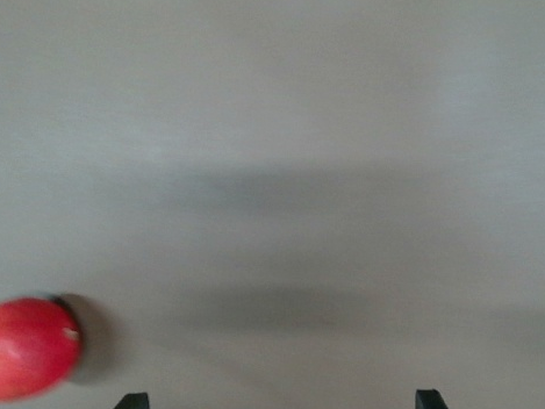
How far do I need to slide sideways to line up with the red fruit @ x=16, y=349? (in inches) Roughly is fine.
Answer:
left 8 inches
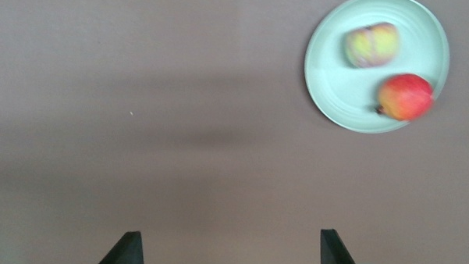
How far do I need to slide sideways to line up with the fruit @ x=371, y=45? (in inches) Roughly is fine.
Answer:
right 7 inches
